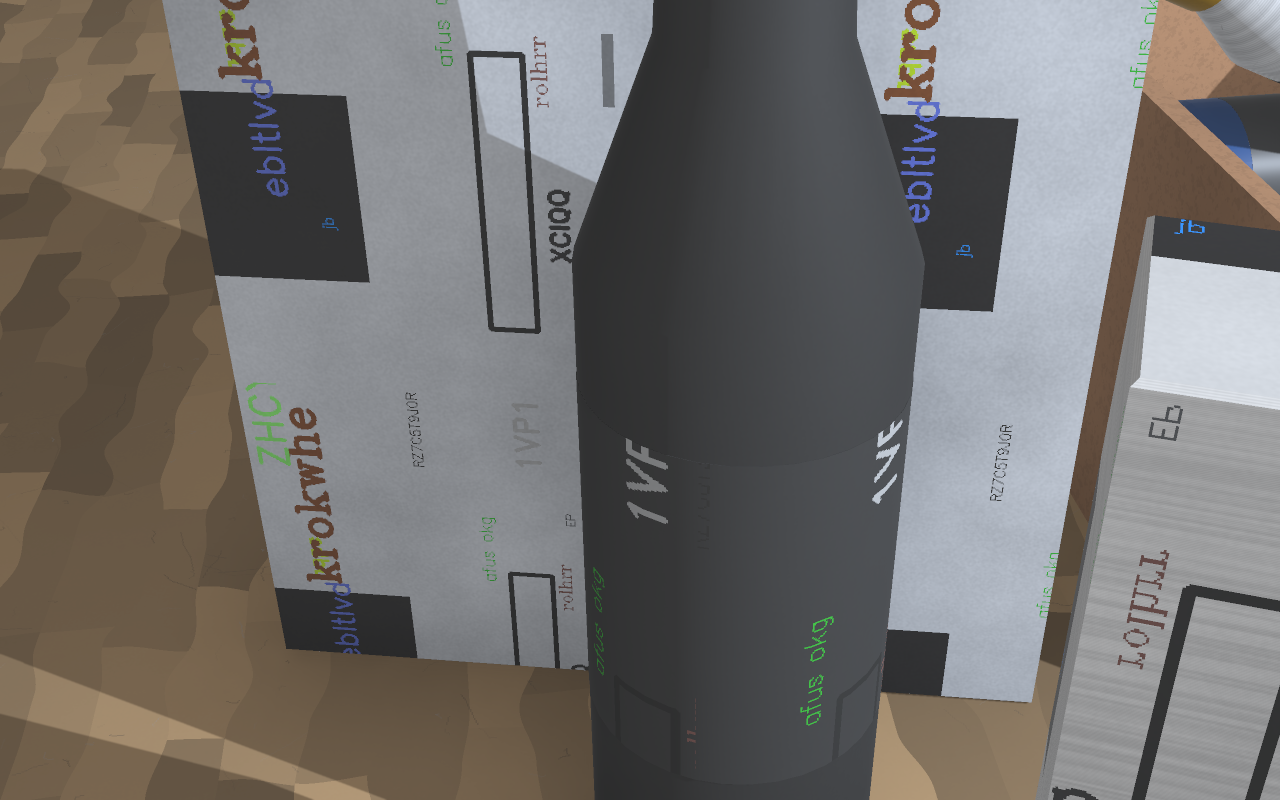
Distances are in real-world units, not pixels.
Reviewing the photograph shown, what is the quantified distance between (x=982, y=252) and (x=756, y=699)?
0.097 metres

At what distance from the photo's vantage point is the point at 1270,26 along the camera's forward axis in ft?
1.449

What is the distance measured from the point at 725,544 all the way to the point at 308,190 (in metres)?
0.116

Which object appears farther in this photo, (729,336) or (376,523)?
(376,523)

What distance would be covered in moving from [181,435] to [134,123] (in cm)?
24.5

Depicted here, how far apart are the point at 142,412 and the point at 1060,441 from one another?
0.931ft

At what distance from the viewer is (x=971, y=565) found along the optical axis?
34.1 cm

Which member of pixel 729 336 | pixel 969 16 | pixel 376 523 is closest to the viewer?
pixel 729 336

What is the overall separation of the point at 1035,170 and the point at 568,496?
12.5 centimetres

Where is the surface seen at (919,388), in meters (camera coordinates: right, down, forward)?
(0.058, -0.002, 0.317)

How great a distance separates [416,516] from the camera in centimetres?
35.2

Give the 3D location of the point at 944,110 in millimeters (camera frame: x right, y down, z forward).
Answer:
(56, -54, 283)

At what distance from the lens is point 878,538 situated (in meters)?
0.272

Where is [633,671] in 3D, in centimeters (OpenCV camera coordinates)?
(-0.1, 5.1, 28.6)

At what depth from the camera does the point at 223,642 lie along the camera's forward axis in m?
0.384

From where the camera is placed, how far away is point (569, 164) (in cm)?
29.8

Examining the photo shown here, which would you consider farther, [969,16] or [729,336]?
[969,16]

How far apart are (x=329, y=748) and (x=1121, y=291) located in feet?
0.733

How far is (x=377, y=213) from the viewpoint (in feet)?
1.013

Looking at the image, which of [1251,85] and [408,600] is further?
[1251,85]

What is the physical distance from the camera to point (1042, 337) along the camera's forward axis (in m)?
0.307

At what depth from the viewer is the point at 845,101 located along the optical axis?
23.3 cm

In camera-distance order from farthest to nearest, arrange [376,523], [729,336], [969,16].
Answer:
[376,523]
[969,16]
[729,336]
